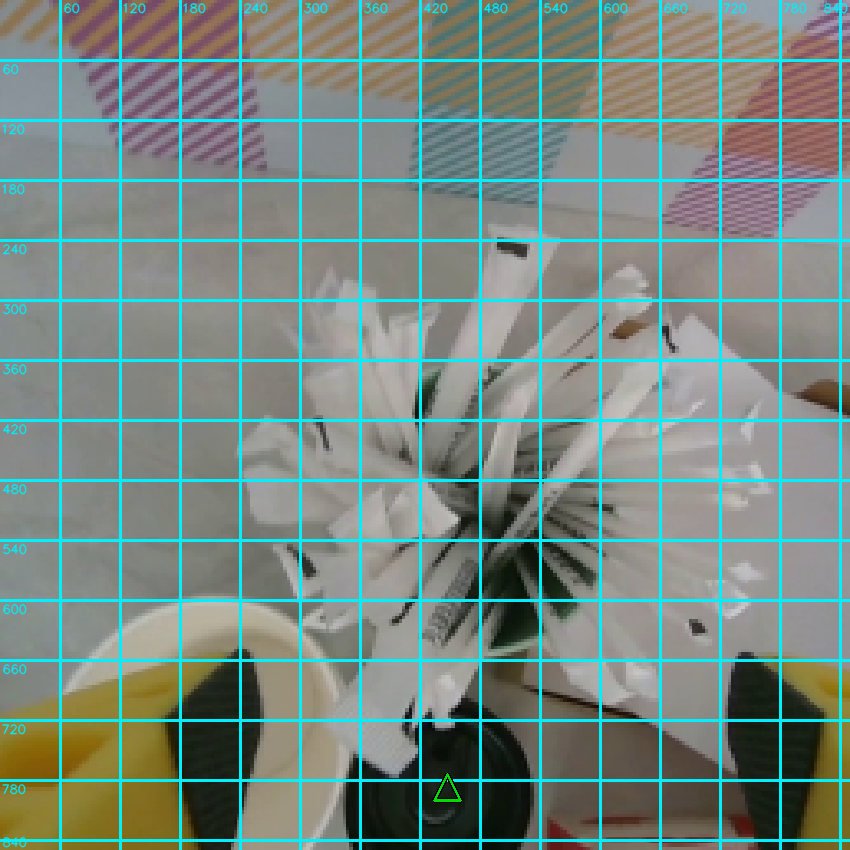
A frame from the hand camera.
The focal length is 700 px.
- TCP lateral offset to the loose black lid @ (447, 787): left by 2.1 cm
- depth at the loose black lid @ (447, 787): 34.5 cm
